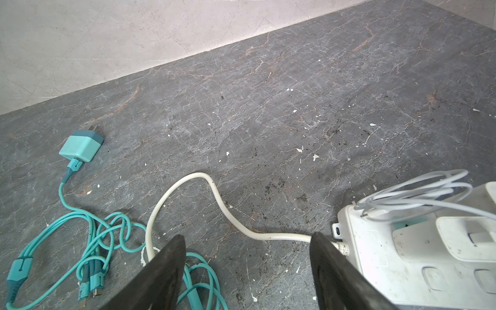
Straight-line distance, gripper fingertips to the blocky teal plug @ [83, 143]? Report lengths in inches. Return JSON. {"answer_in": 13.1}
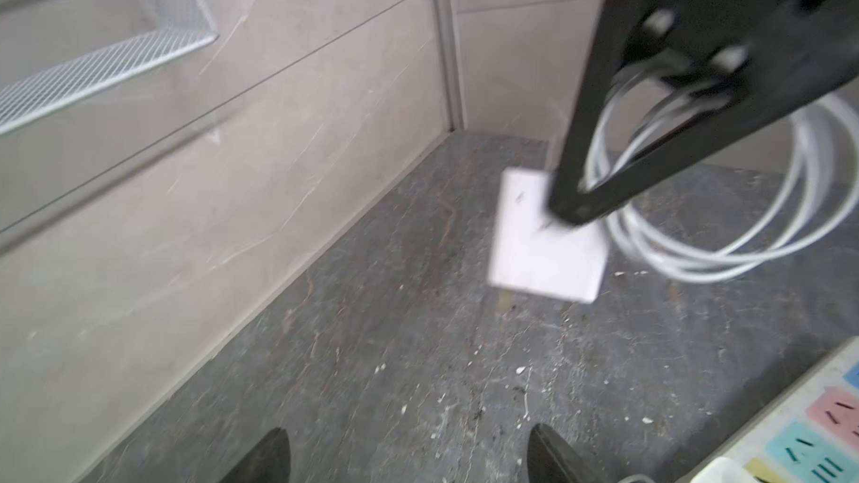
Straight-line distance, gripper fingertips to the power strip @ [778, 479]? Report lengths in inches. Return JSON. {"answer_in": 10.8}
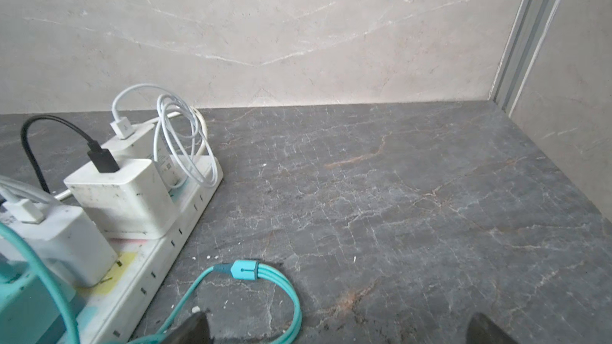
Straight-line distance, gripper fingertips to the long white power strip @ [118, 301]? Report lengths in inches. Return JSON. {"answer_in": 7.2}
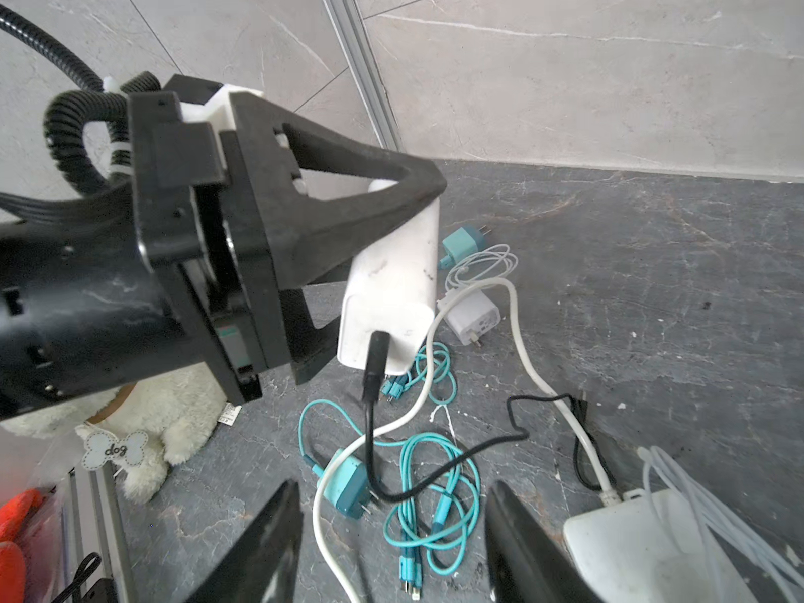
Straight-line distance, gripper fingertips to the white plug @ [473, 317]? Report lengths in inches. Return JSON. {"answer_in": 11.0}
